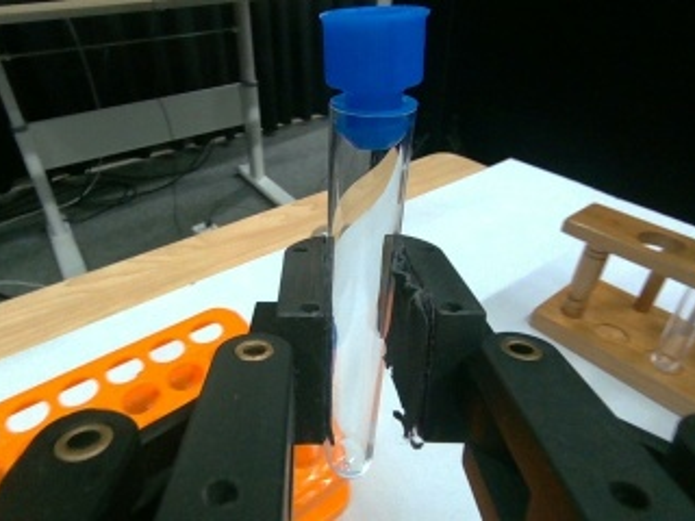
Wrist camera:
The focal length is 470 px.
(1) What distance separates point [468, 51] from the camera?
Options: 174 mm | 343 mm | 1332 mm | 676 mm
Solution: 1332 mm
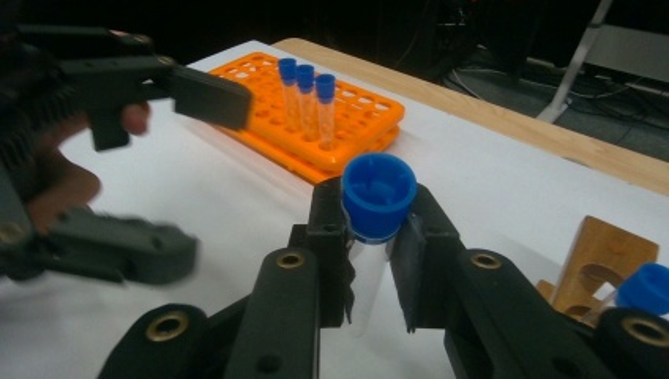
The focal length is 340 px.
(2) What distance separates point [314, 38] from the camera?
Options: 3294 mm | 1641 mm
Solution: 1641 mm
